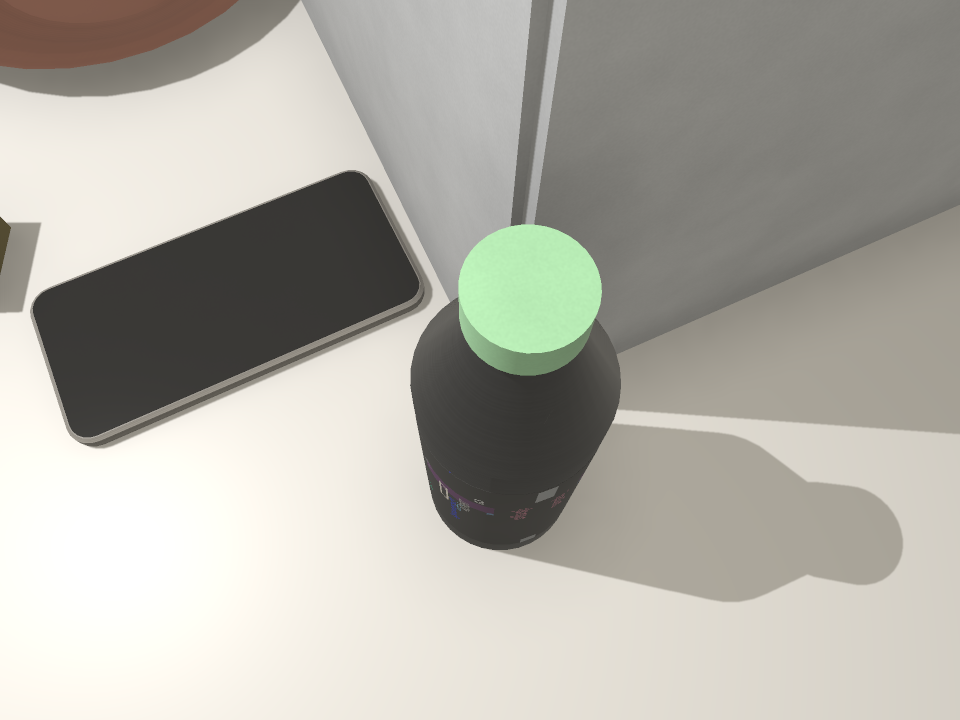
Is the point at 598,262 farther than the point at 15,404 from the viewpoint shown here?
No

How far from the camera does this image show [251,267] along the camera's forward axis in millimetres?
360

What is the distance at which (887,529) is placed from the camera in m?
0.329

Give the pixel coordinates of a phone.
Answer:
(222, 306)

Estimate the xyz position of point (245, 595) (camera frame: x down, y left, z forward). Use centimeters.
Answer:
(9.2, 9.2, 31.6)

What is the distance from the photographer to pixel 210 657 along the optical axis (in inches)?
12.12

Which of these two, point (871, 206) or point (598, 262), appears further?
point (871, 206)

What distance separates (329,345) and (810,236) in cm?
20.6

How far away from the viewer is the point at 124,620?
1.024ft

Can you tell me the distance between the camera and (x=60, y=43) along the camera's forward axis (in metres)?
0.399

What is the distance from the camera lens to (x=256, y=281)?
0.357m

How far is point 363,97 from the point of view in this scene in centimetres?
36.3

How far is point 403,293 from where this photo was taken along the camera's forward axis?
35.6cm

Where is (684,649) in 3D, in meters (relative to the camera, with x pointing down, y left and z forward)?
(0.112, -0.079, 0.311)

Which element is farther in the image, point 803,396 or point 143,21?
point 143,21

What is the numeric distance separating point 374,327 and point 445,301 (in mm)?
34

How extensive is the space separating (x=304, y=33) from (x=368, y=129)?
7.7 cm

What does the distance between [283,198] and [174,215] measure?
5.3 centimetres
